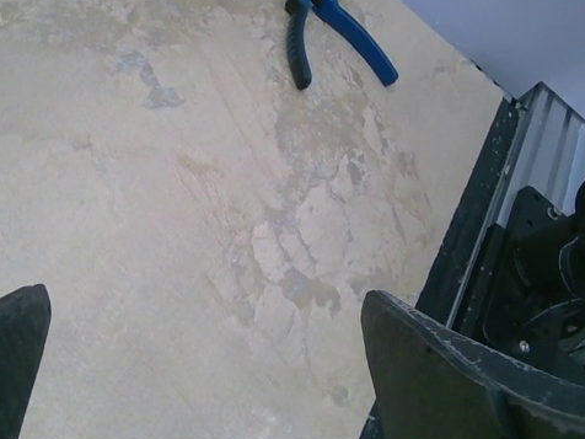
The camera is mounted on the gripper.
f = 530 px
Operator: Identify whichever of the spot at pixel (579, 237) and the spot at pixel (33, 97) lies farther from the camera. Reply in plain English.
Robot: The farther one is the spot at pixel (579, 237).
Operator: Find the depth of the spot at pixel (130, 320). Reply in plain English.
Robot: The depth is 0.299m.
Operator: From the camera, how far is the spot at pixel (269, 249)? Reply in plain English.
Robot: Around 0.373m.
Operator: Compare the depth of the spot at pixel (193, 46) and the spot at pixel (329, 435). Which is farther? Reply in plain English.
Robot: The spot at pixel (193, 46), I'd say.
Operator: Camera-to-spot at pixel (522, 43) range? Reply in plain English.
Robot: The camera is 0.662m from the spot at pixel (522, 43).
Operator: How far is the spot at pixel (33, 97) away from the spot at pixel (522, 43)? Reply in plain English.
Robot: Roughly 0.568m in a straight line.
